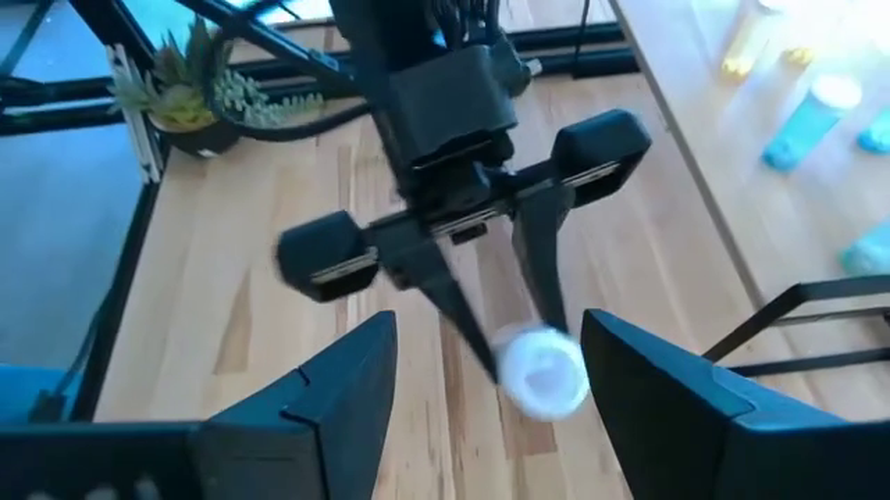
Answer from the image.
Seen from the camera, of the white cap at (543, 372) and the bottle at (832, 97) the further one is the bottle.
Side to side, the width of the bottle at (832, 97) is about 2.6 centimeters.
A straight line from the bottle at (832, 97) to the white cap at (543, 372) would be 24.9 centimeters long.
